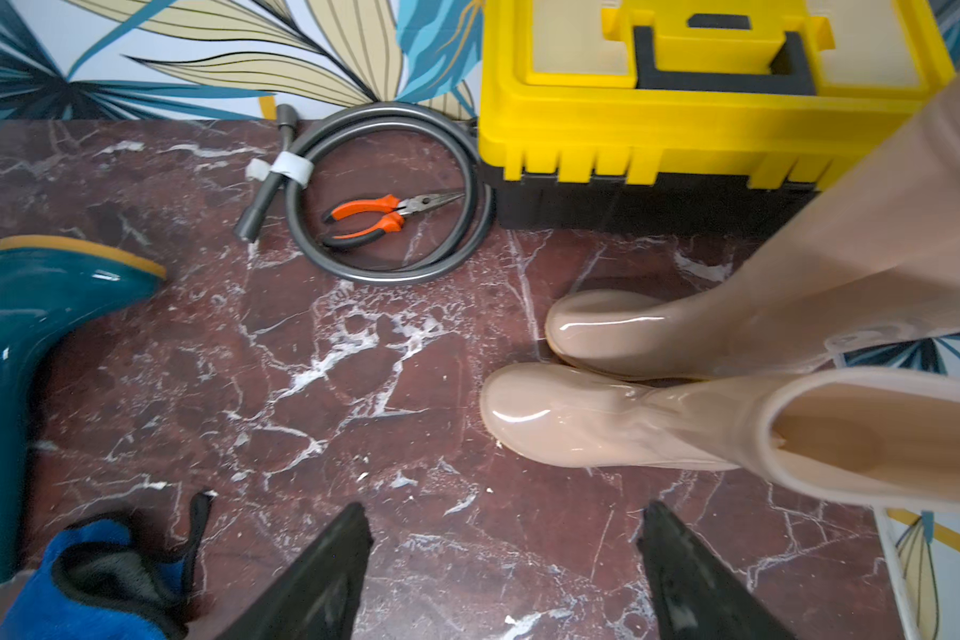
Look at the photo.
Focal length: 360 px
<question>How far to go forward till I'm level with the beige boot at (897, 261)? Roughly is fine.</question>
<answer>11 centimetres</answer>
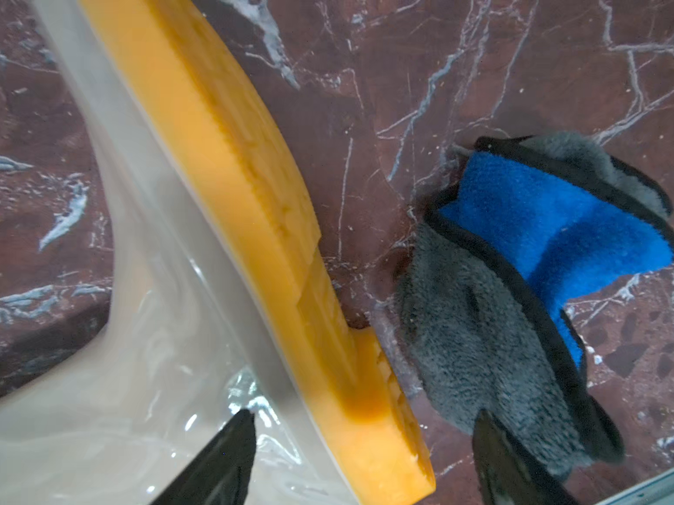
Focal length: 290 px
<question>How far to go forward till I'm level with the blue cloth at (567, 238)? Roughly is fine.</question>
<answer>6 centimetres</answer>
